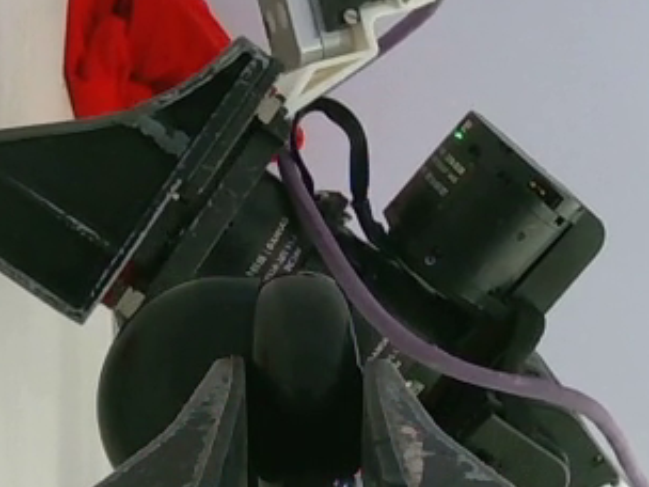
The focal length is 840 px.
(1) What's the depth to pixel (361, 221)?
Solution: About 331 millimetres.
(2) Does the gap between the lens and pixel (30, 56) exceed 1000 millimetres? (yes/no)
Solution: No
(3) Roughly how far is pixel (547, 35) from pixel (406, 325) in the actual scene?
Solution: Estimated: 656 millimetres.
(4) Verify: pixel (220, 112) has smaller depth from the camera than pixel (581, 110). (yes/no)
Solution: Yes
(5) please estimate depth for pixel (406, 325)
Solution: Maybe 308 millimetres.
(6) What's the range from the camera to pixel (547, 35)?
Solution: 879 millimetres or so.
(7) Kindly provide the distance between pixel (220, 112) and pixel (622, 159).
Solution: They're about 713 millimetres apart.
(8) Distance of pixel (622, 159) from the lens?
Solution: Looks like 880 millimetres.
